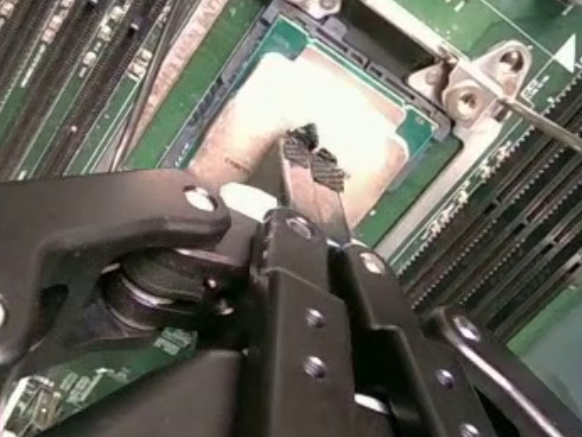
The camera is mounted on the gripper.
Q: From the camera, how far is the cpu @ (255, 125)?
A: I'd estimate 0.150 m.
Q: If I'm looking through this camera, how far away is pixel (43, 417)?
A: Pixel (43, 417) sits about 0.190 m away.
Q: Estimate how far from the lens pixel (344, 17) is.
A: Maybe 0.146 m.
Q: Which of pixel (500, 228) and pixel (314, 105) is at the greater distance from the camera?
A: I think pixel (500, 228).
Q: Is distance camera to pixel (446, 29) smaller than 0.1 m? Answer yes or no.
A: No.
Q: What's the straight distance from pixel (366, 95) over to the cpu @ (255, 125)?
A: The distance is about 0.026 m.
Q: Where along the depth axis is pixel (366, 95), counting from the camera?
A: 0.149 m from the camera.
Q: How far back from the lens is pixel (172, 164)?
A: I'd say 0.159 m.
